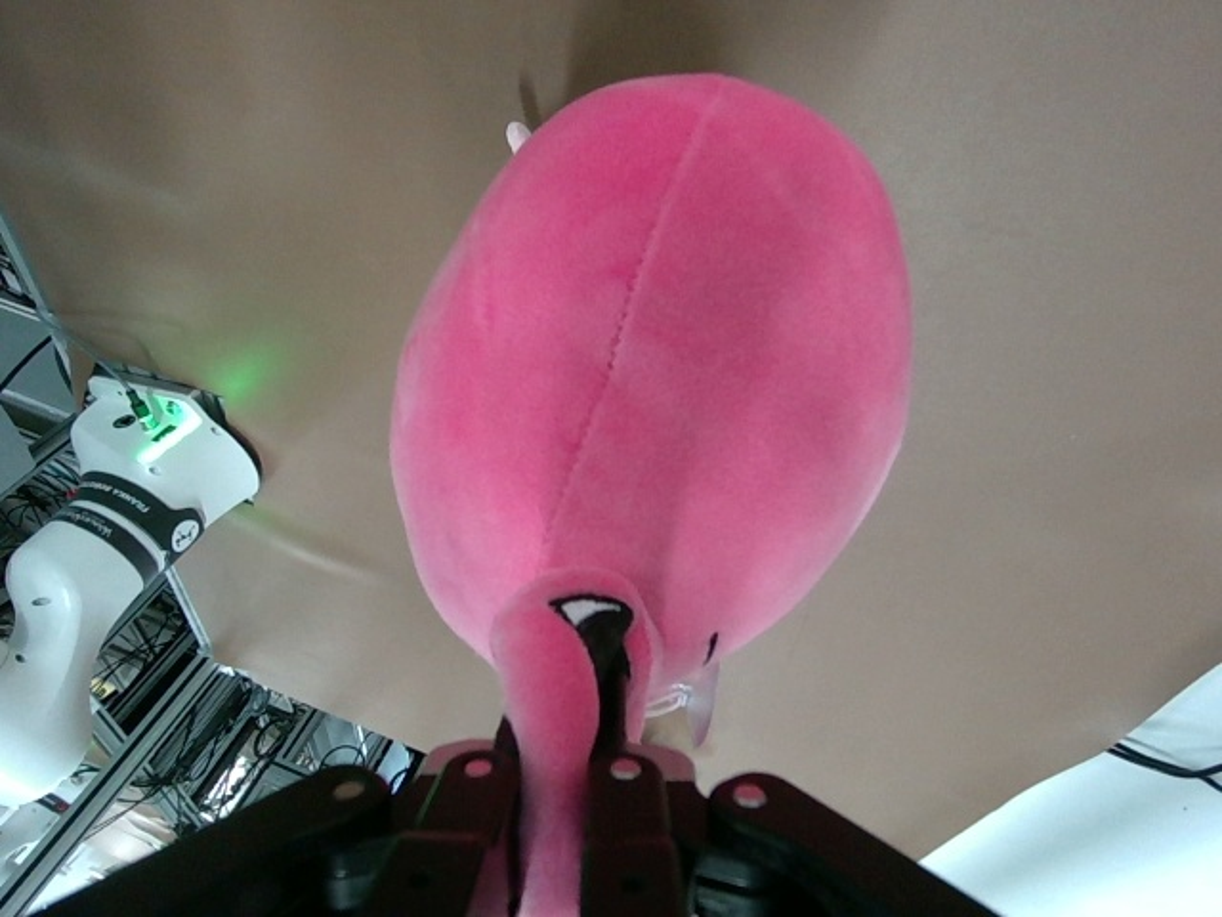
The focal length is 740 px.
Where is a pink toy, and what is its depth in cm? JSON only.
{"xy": [652, 396], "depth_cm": 15.3}
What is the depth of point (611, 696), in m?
0.126
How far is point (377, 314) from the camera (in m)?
0.636
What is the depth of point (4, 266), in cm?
77.0
